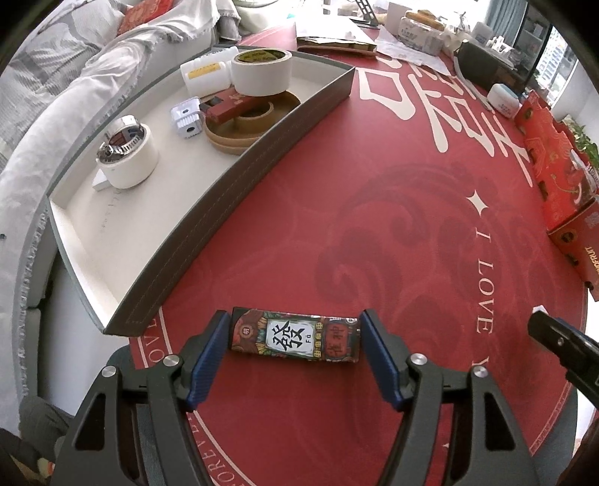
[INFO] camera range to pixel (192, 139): 17.1cm
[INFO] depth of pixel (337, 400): 10.2cm
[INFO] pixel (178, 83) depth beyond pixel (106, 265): 8.3cm
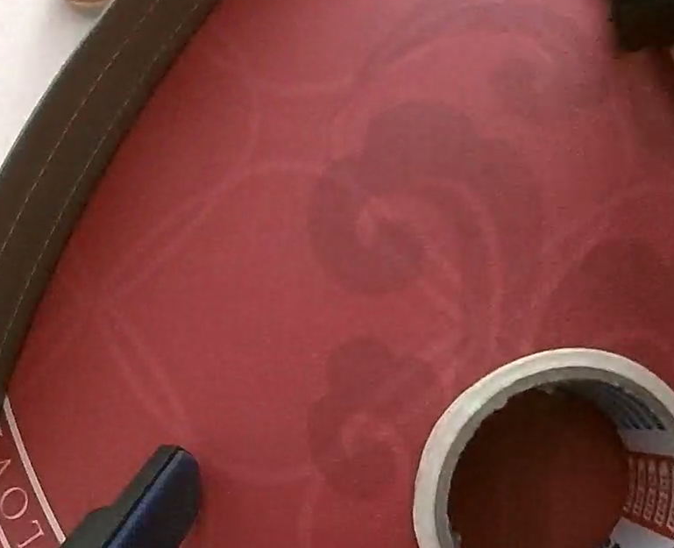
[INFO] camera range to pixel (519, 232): 11.7cm
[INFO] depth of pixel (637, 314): 10.7cm
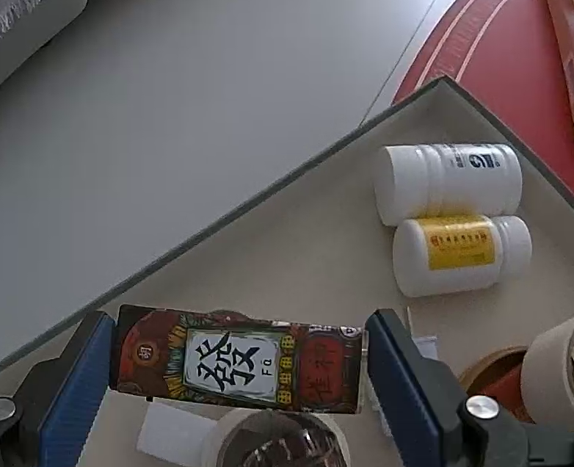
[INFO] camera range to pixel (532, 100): 27.5cm
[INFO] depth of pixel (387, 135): 23.0cm
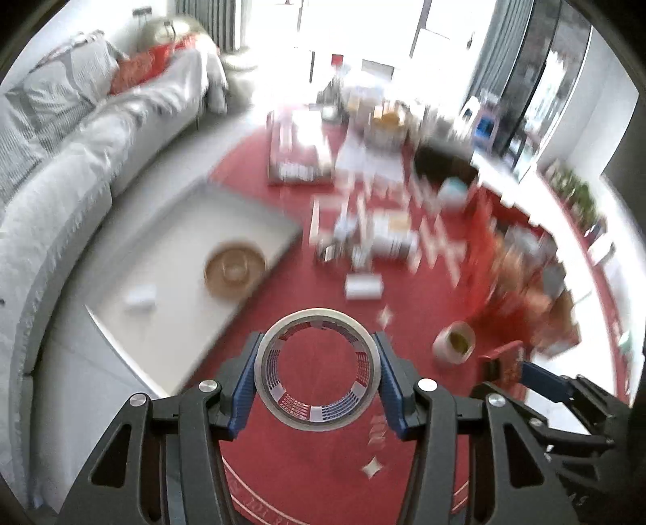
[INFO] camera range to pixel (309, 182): 44.5cm
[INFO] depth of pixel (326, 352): 28.3cm
